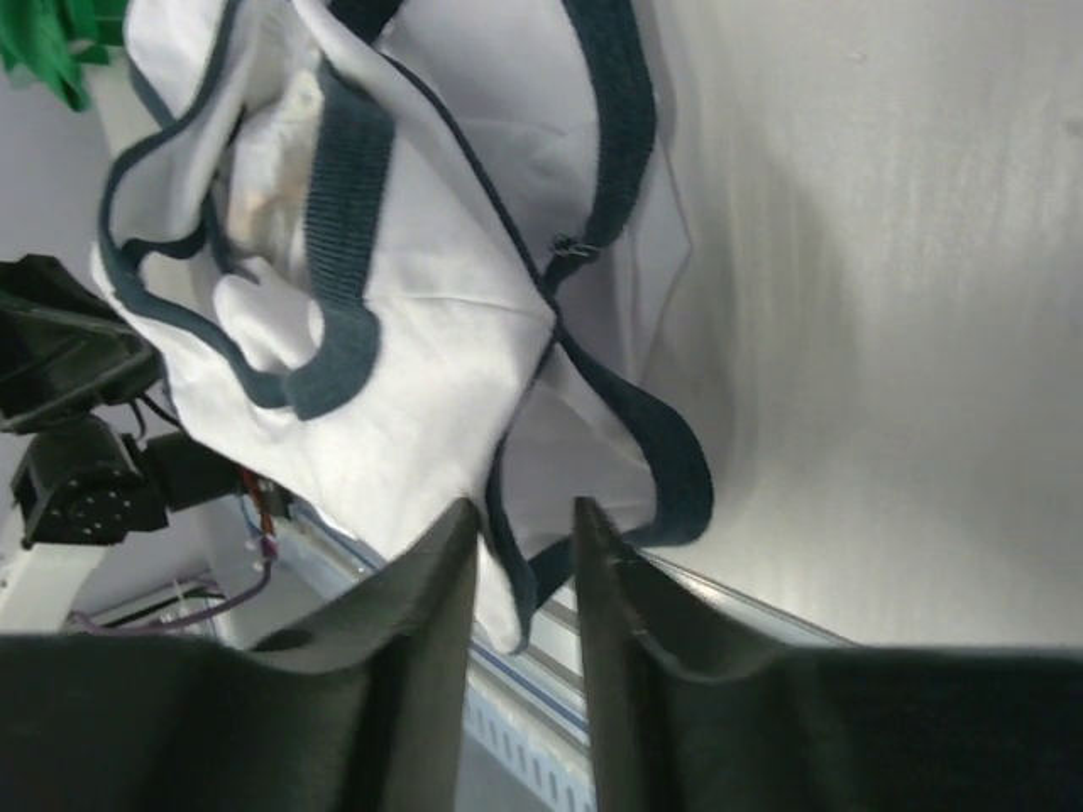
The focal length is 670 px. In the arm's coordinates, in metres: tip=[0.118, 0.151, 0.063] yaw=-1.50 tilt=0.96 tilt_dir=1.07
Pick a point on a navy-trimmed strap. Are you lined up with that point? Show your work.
Navy-trimmed strap: at (356, 142)
Going straight down, the gripper lands at: (533, 497)
Gap right in the image ≈ -0.040 m
Gap up in the image ≈ 0.074 m
Image right, in the arm's axes = (cos(yaw), sin(yaw)) = (cos(-1.50), sin(-1.50)) = (0.071, -0.997)
Image up, in the arm's axes = (-sin(yaw), cos(yaw)) = (0.997, 0.071)
Move = gap right × image right + gap up × image up = -0.040 × (0.071, -0.997) + 0.074 × (0.997, 0.071) = (0.071, 0.045) m
Goal = tip + move = (0.118, 0.151) + (0.071, 0.045) = (0.189, 0.196) m
Length of the move = √(0.071² + 0.045²) = 0.084 m
Lined up (within 0.02 m)? 0.084 ≥ 0.02, so no
